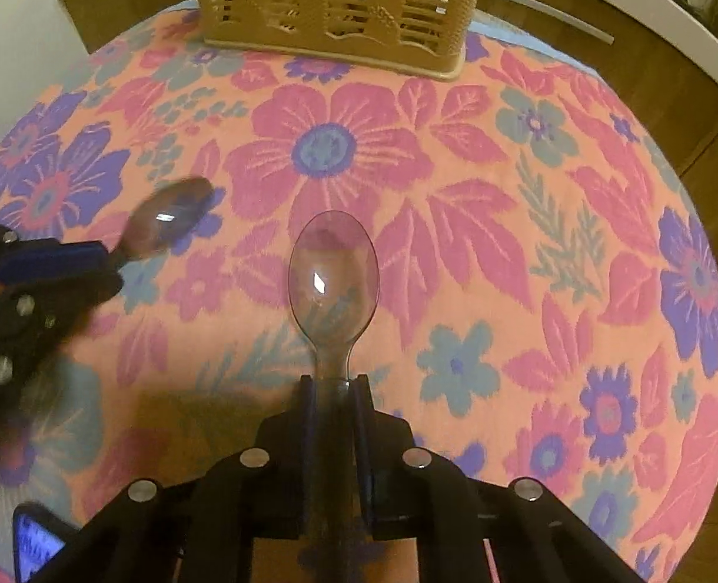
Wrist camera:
**Question:** Order the spot at <59, 450> and the spot at <518, 34> by distance to the camera: which is closest? Return JSON.
**Answer:** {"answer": "spot at <59, 450>"}

**Question:** is the spot at <145, 123> closer than 130 mm to the camera
Return JSON.
**Answer:** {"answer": false}

**Question:** For the spot at <451, 103> and the spot at <315, 289>, which is farther from the camera? Return JSON.
**Answer:** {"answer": "spot at <451, 103>"}

**Question:** Does the spot at <526, 331> lie beyond 70 mm of the camera? Return JSON.
**Answer:** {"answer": true}

**Question:** Give me the range from the camera to the spot at <405, 213>. Give it in mm. Return JSON.
**Answer:** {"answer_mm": 158}

**Question:** Not the pixel distance, the real one: how far is the spot at <451, 103> from the spot at <526, 331>? Give it in mm. Return JSON.
**Answer:** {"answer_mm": 138}

